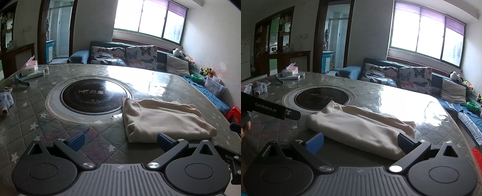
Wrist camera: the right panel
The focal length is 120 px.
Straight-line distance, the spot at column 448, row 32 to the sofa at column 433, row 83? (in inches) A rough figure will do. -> 69 in
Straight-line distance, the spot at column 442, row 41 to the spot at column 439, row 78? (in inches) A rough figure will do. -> 52 in
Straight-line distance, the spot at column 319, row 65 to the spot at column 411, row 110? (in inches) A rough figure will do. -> 107 in
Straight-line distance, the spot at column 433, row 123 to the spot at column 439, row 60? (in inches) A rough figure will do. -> 116 in
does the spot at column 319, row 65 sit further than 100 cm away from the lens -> yes
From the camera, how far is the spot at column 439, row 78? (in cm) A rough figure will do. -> 192 cm
